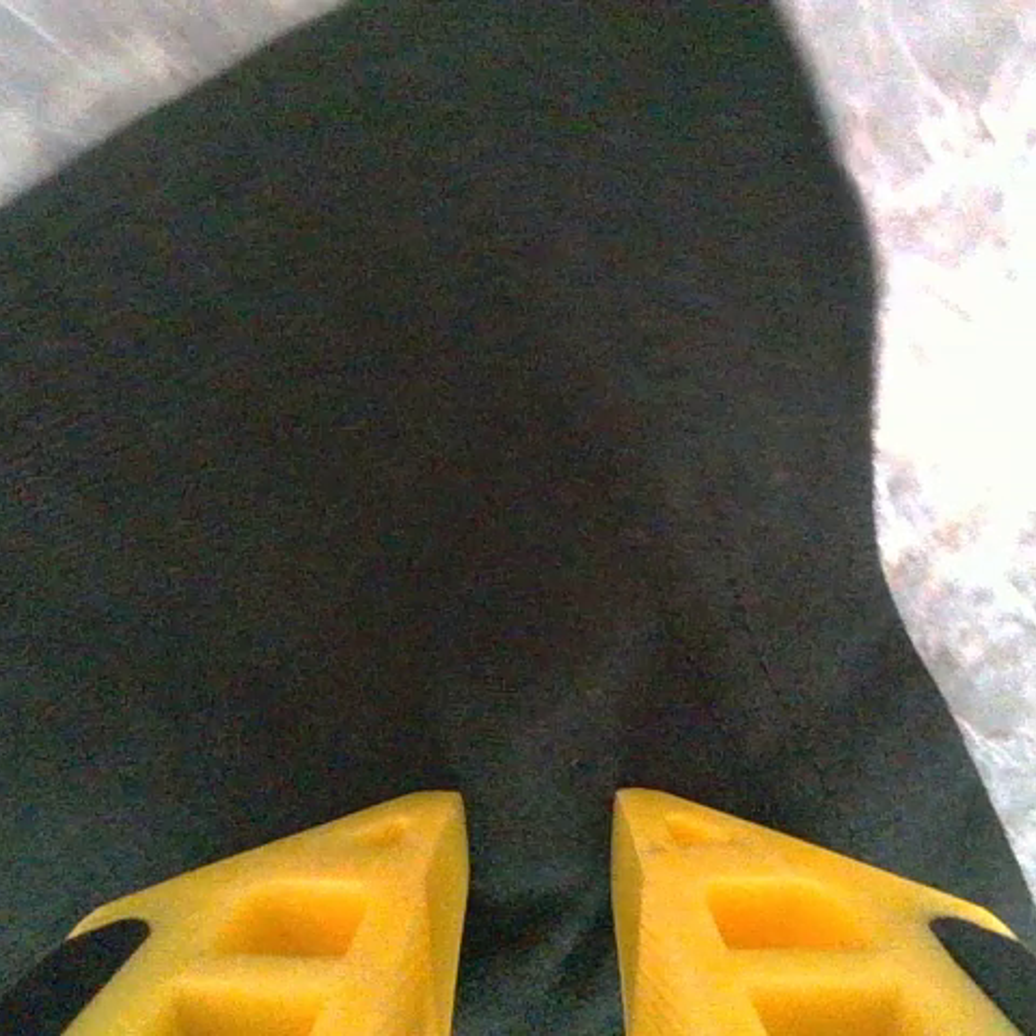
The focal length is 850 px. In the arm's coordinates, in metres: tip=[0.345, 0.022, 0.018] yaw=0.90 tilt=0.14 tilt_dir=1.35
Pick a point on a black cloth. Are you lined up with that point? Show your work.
Black cloth: pixel (385, 432)
Spot straight below the gripper: (538, 828)
Offset right in the picture ≈ -0.013 m
Offset up in the picture ≈ 0.046 m
Picture right, in the arm's axes = (cos(yaw), sin(yaw)) = (cos(0.90), sin(0.90)) = (0.622, 0.783)
Picture up, in the arm's axes = (-sin(yaw), cos(yaw)) = (-0.783, 0.622)
Move = offset right × picture right + offset up × picture up = -0.013 × (0.622, 0.783) + 0.046 × (-0.783, 0.622) = (-0.044, 0.018) m
Goal = tip + move = (0.345, 0.022) + (-0.044, 0.018) = (0.301, 0.040) m
Distance to move = √((-0.044)² + 0.018²) = 0.048 m
Lined up (within 0.02 m)? 0.048 ≥ 0.02, so no
